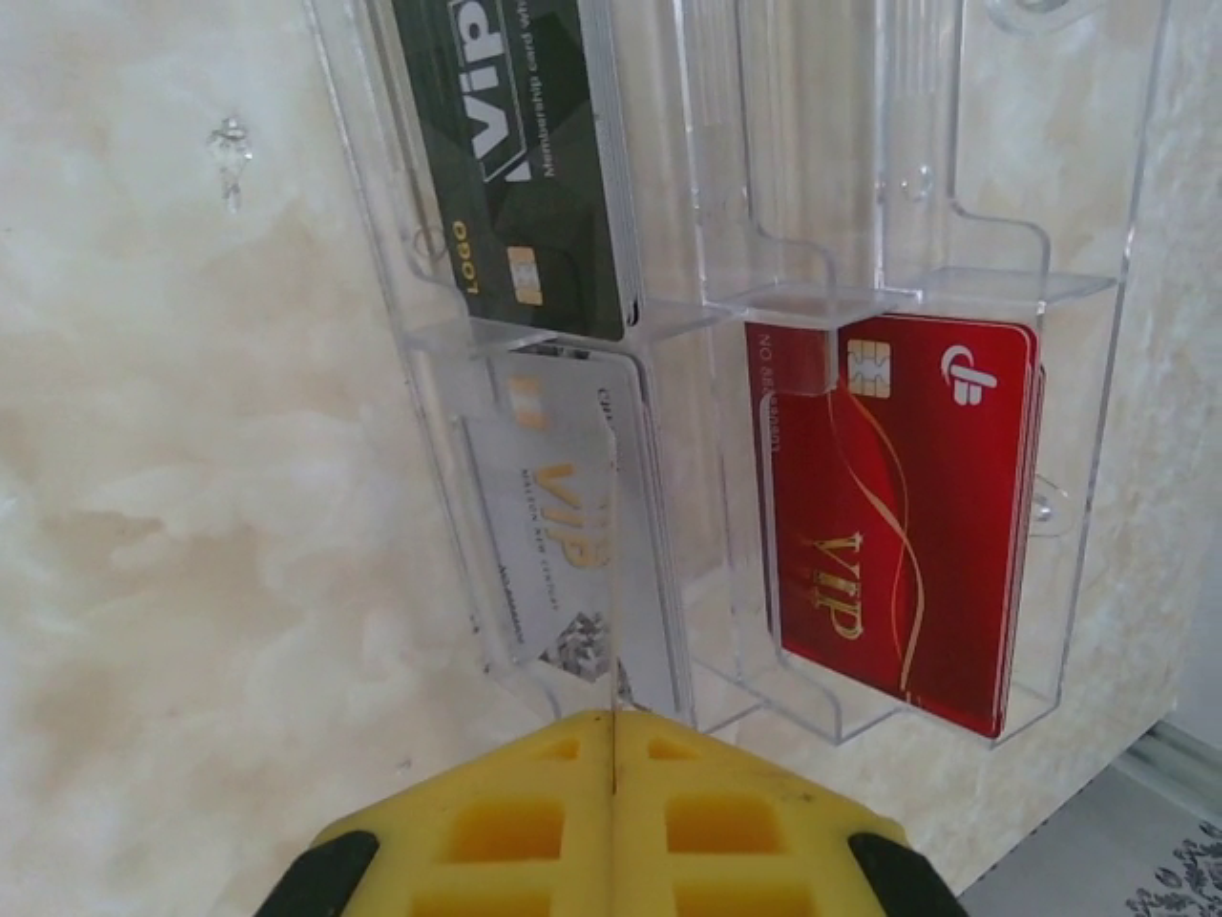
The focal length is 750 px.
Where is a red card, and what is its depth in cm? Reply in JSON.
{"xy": [898, 516], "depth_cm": 14.8}
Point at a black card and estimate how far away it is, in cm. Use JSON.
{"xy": [516, 153], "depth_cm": 13.1}
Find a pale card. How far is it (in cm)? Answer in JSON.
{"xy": [564, 554], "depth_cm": 17.4}
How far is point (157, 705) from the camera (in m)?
0.162
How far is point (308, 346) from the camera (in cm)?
15.6
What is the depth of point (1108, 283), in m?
0.298
